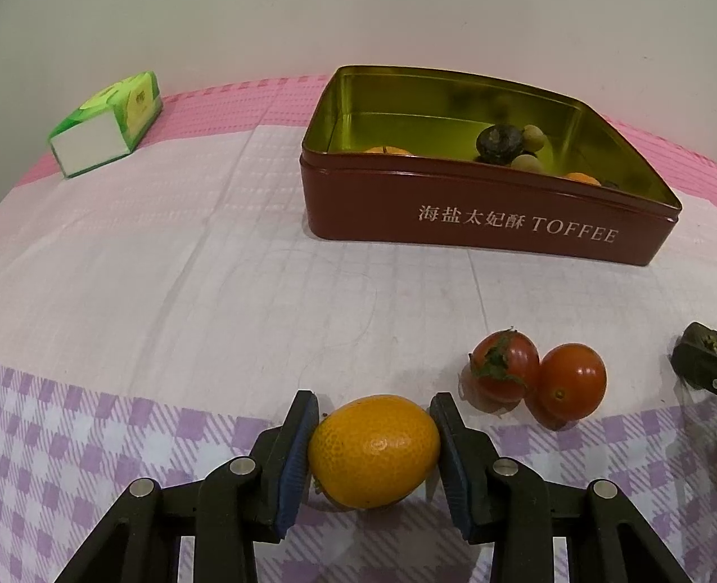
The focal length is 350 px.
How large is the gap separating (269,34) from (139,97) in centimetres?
17.3

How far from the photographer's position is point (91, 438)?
11.0cm

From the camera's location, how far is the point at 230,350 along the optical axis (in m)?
0.140

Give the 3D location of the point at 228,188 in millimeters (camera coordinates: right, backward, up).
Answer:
(-90, -218, 71)

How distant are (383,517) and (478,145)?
0.793 ft

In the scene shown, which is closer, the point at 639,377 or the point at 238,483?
the point at 238,483

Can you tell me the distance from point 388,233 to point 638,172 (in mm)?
200

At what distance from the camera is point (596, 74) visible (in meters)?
0.313

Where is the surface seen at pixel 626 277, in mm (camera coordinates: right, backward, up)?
(166, -168, 11)

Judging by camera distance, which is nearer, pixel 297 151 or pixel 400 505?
pixel 400 505

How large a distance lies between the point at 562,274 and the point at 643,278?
72 mm

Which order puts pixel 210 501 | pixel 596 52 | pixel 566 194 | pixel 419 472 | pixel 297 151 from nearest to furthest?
pixel 210 501 → pixel 419 472 → pixel 566 194 → pixel 297 151 → pixel 596 52

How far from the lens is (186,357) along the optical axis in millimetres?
138

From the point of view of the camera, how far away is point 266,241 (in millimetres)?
183

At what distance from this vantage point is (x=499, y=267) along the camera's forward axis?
0.170 meters

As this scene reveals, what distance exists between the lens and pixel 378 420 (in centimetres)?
9.1

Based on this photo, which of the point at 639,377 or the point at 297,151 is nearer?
the point at 639,377

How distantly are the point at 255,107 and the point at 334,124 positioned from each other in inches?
5.02

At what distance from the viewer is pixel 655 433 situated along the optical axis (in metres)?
0.106

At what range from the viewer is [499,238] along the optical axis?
0.565ft

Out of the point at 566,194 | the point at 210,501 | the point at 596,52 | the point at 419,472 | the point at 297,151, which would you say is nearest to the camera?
the point at 210,501

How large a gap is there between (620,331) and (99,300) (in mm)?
288

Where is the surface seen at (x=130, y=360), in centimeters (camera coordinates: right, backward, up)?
(-10.9, -13.6, -3.1)
